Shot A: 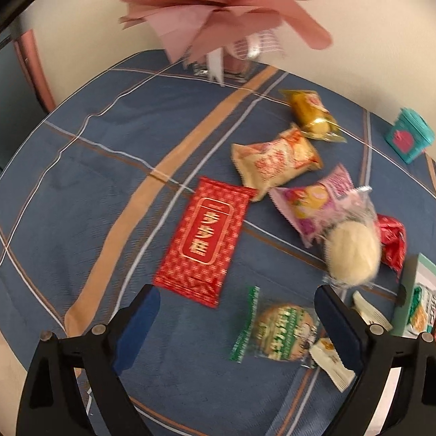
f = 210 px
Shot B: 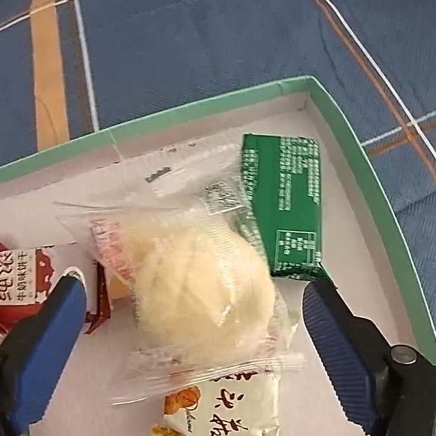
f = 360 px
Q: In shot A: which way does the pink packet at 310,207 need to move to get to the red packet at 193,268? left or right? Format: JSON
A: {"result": "left"}
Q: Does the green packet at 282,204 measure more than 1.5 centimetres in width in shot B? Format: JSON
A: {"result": true}
